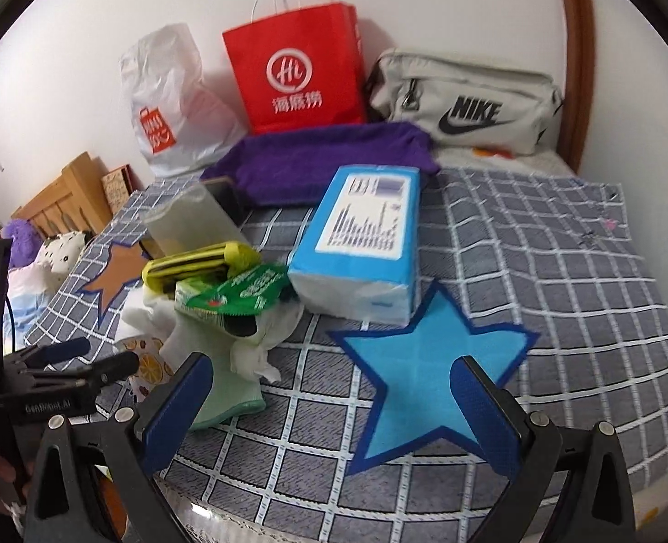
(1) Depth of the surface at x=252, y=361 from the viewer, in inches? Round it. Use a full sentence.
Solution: From where the picture was taken, the surface at x=252, y=361 is about 8 inches away.
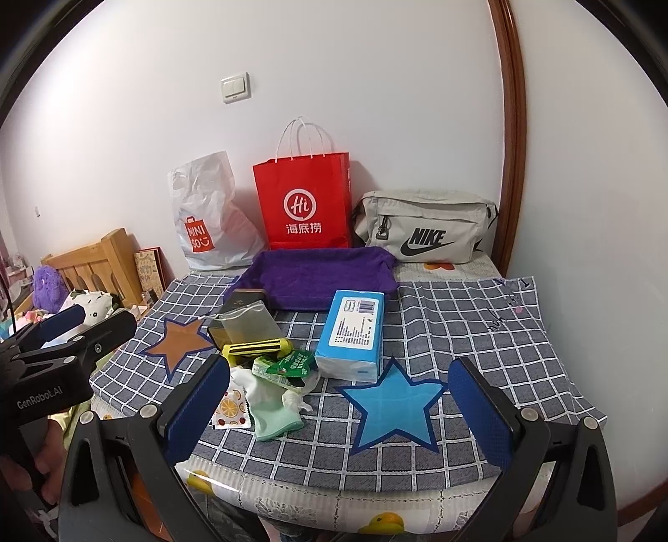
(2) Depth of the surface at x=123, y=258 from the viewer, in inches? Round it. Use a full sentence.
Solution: From where the picture was taken, the surface at x=123, y=258 is about 31 inches away.
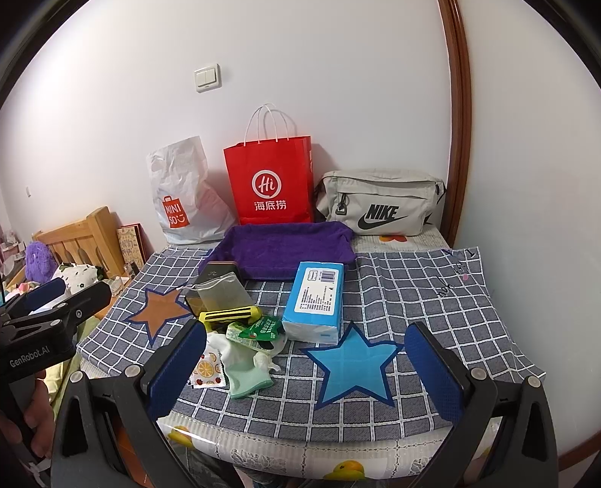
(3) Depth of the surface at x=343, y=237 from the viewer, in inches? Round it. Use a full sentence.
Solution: From where the picture was taken, the surface at x=343, y=237 is about 24 inches away.
